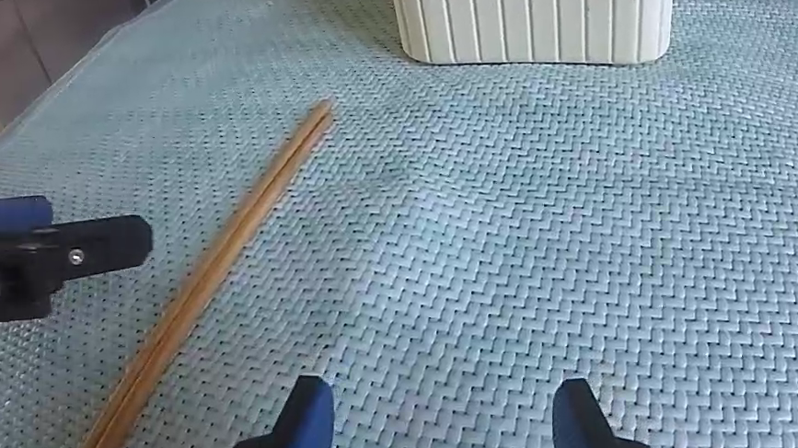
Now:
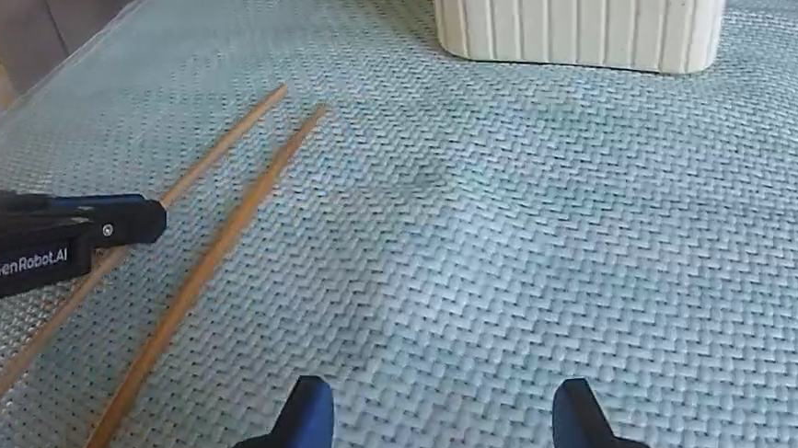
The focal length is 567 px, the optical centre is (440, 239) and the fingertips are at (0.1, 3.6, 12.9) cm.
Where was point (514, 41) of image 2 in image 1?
[473, 44]
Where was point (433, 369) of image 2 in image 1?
[397, 343]
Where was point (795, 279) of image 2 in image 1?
[747, 244]
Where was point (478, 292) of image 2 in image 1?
[439, 272]
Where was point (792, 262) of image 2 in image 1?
[743, 229]
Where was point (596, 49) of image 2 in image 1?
[551, 45]
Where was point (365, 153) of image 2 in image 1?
[334, 155]
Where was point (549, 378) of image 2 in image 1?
[507, 346]
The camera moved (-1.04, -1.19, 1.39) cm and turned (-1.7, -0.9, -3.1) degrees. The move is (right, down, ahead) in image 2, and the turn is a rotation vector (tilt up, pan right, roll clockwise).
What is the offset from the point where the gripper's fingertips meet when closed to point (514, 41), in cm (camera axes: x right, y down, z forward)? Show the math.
Match in image 1: (473, 44)
Lens distortion: too large to triangulate
Depth ≈ 28.7 cm
Right of the camera ≈ 4.0 cm
Down from the camera ≈ -10.5 cm
From the fingertips = (right, down, depth) − fingertips = (4.0, -10.5, 28.7) − (0.1, 3.6, 12.9) = (3.9, -14.1, 15.8) cm
Between the fingers? no
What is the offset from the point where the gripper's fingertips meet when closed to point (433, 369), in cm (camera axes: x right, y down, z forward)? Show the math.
Match in image 1: (397, 343)
Lens distortion: small
Without the rotation = (397, 343) rotated by (1.7, 0.9, 3.1) degrees = (401, 323)
Shift in y = 323 − 369 = -46 px
Pixels from centre = 323 − 239 = 84 px
Depth = (focal length × move down − pixels from centre × move ahead) / shift = (567 × (-1.19) − 84 × 1.39) / (-46) = (-674.73 − 116.76) / (-46) = -791.49 / (-46) = 17.2 cm
Right of the camera = (x − centre x) × depth / focal length = (433 − 440) × 17.2 / 567 = -0.2 cm
Down from the camera = (y − centre y) × depth / focal length = (369 − 239) × 17.2 / 567 = 3.9 cm
From the fingertips = (right, down, depth) − fingertips = (-0.2, 3.9, 17.2) − (0.1, 3.6, 12.9) = (-0.3, 0.3, 4.3) cm
Between the fingers? no
